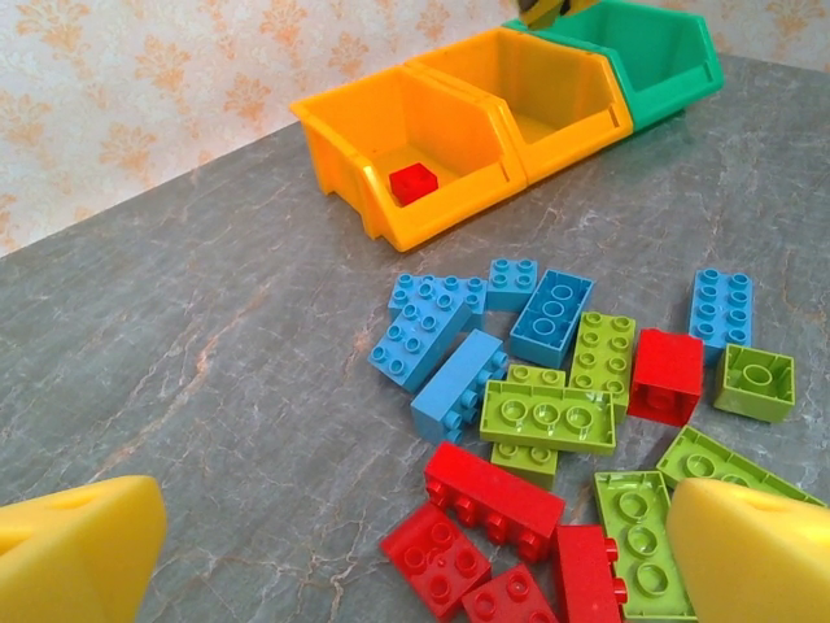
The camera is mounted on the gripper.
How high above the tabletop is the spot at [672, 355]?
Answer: 31 millimeters.
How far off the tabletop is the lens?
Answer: 258 millimeters.
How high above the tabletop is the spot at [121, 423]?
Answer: 0 millimeters.
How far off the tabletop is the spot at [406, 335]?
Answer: 28 millimeters.
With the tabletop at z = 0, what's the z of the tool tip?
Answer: 167 millimeters.
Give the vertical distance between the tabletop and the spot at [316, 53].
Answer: 52 millimeters.
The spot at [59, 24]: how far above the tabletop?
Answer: 154 millimeters.
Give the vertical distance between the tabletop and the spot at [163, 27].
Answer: 127 millimeters.
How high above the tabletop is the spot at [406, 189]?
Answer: 23 millimeters.
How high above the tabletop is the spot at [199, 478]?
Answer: 0 millimeters.
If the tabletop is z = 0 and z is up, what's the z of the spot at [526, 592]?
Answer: 23 millimeters.
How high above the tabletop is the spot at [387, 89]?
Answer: 65 millimeters.
